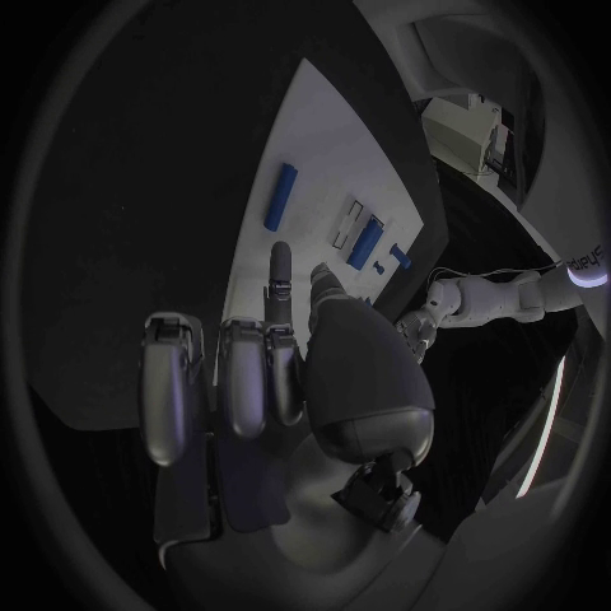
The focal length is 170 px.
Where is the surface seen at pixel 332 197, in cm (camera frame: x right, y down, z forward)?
(3.6, -9.9, 18.1)

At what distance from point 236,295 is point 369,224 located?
0.596ft

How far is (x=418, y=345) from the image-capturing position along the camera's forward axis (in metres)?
0.348

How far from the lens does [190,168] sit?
10.0 centimetres

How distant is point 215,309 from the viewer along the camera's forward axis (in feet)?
0.637

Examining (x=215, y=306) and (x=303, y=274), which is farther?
(x=303, y=274)

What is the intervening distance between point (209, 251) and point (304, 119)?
132mm

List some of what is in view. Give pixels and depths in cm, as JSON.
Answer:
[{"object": "bar", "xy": [280, 196], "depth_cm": 13.6}]

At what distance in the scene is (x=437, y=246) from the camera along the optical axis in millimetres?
488

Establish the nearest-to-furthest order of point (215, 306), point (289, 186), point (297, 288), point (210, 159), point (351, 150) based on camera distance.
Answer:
1. point (210, 159)
2. point (289, 186)
3. point (351, 150)
4. point (215, 306)
5. point (297, 288)

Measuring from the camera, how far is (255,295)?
0.193 m

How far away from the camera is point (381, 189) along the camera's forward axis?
0.205m

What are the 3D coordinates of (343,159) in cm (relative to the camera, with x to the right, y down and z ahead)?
(4.5, -12.6, 15.6)

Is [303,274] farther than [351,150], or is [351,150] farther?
[303,274]

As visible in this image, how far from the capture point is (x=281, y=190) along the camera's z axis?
133 mm

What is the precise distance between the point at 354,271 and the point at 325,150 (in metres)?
0.182

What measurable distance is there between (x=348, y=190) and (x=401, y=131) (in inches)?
4.41

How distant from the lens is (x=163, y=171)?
8.9 cm
